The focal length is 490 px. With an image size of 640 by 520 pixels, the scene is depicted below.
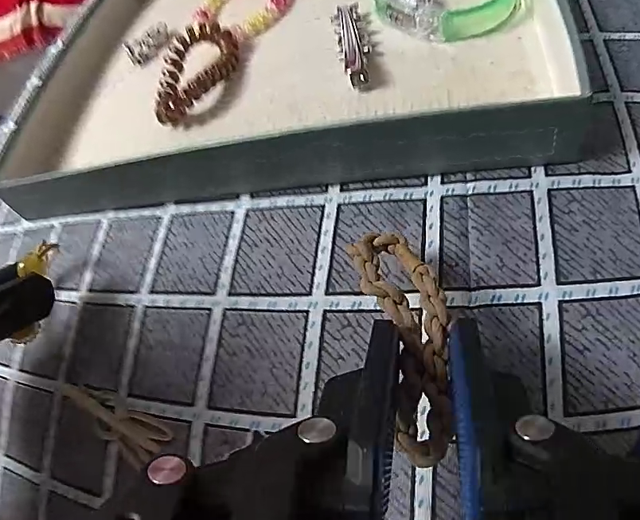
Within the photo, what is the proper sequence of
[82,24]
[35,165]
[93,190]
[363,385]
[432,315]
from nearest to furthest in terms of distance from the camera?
[363,385], [432,315], [93,190], [35,165], [82,24]

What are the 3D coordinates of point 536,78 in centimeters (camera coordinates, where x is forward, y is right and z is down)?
(18.3, 9.0, -7.7)

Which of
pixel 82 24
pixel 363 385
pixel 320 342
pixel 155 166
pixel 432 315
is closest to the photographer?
pixel 363 385

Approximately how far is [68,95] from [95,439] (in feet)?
0.704

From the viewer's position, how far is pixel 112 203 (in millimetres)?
220

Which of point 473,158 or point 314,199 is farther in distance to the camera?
point 314,199

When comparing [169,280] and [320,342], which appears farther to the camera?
[169,280]

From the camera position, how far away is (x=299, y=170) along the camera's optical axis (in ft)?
0.598

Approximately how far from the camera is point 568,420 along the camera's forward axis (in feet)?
0.409

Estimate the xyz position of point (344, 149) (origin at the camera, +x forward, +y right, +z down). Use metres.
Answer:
(0.168, 0.008, -0.038)

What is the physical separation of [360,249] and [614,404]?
90mm

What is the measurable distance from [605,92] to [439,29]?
0.266 ft

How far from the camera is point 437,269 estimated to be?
0.161 metres

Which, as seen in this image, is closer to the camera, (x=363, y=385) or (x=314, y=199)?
(x=363, y=385)

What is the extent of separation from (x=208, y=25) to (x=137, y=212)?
105 millimetres

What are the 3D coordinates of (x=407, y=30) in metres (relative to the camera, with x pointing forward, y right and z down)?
(0.215, 0.039, -0.110)

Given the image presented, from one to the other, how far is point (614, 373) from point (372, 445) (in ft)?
0.310

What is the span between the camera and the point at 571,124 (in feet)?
0.468

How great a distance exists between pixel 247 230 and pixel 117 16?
0.789 ft

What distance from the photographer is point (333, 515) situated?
0.067m

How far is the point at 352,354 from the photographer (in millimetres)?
158

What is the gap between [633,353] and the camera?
4.96 inches

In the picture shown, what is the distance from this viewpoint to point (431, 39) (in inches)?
8.21
